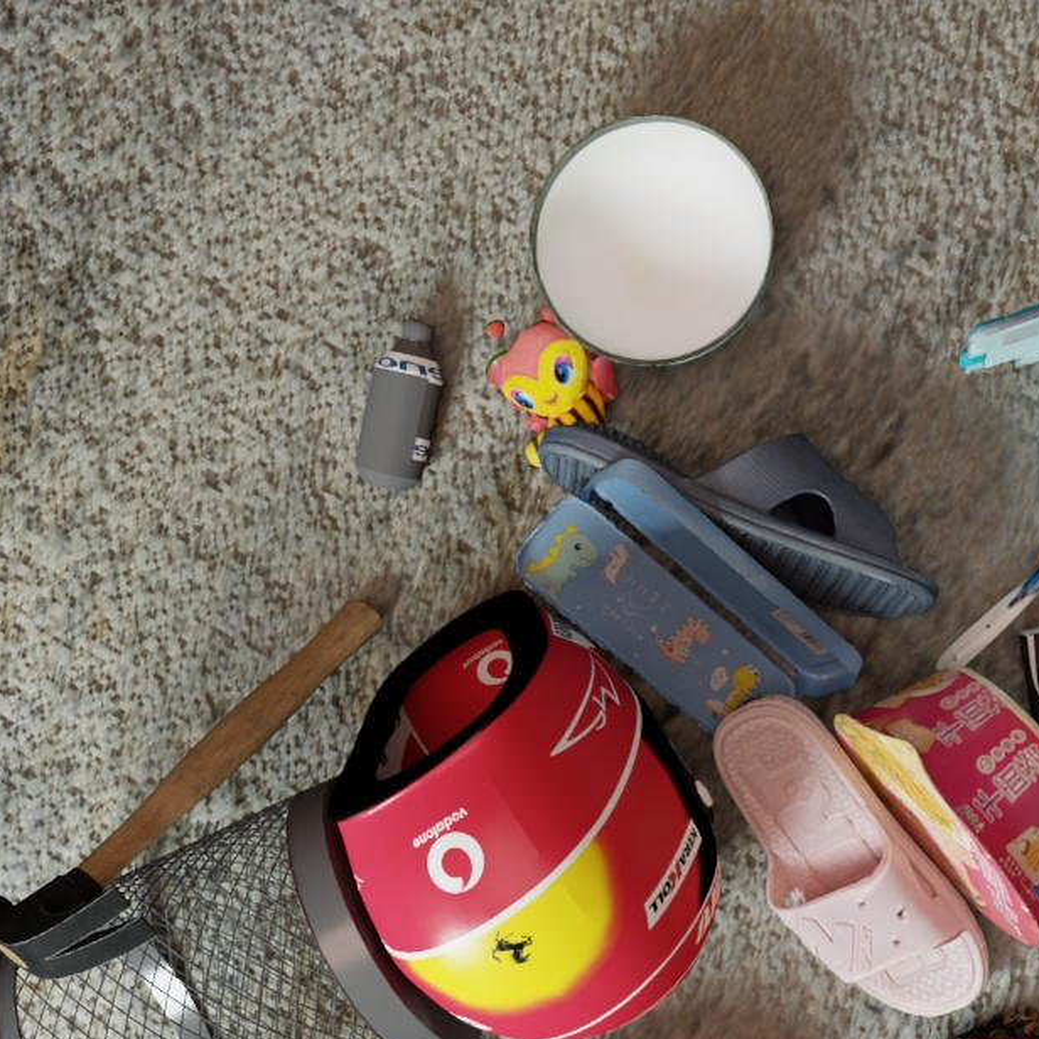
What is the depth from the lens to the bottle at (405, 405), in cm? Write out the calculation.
Edges: (418, 320), (386, 489)
Physical size across the view ≈ 11.3 cm
Size in the image = √((418 - 386)² + (489 - 320)²) = 172 px
Focal length ≈ 1550 px
Distance = focal length × physical size / size in the image = 1550 × 11.3 / 172 = 101.8 cm
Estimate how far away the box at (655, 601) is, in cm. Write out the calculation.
Edges: (593, 475), (837, 691)
Physical size across the view ≈ 20.2 cm
Size in the image = √((837 - 593)² + (691 - 475)²) = 326 px
Distance = focal length × physical size / size in the image = 1550 × 20.2 / 326 = 96.0 cm
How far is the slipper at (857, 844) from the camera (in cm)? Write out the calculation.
Edges: (723, 719), (956, 1010)
Physical size across the view ≈ 23.2 cm
Size in the image = √((956 - 723)² + (1010 - 719)²) = 373 px
Distance = focal length × physical size / size in the image = 1550 × 23.2 / 373 = 96.4 cm
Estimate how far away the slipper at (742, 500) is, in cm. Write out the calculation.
Edges: (548, 430), (932, 606)
Physical size across the view ≈ 26.4 cm
Size in the image = √((932 - 548)² + (606 - 430)²) = 422 px
Distance = focal length × physical size / size in the image = 1550 × 26.4 / 422 = 97.0 cm
